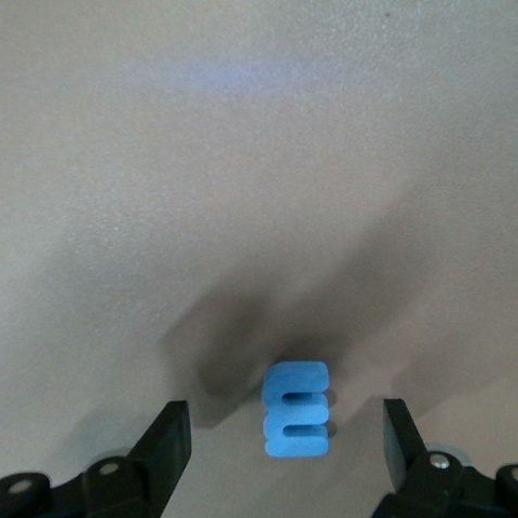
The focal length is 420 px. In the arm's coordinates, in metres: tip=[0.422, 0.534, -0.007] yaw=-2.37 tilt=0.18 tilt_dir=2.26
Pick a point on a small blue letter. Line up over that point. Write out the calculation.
Small blue letter: at (296, 408)
Going straight down, the gripper lands at: (286, 412)
Error right in the picture ≈ 0.004 m
Error up in the picture ≈ 0.010 m
Picture right, in the arm's axes = (cos(yaw), sin(yaw)) = (cos(-2.37), sin(-2.37)) = (-0.717, -0.697)
Picture up, in the arm's axes = (-sin(yaw), cos(yaw)) = (0.697, -0.717)
Move = error right · picture right + error up · picture up = 0.004 · (-0.717, -0.697) + 0.010 · (0.697, -0.717) = (0.004, -0.010) m
Goal = tip + move = (0.422, 0.534) + (0.004, -0.010) = (0.426, 0.524) m
Distance to move = √(0.004² + (-0.010)²) = 0.011 m
Lined up to begin with (within 0.02 m)? 0.011 < 0.02, so yes
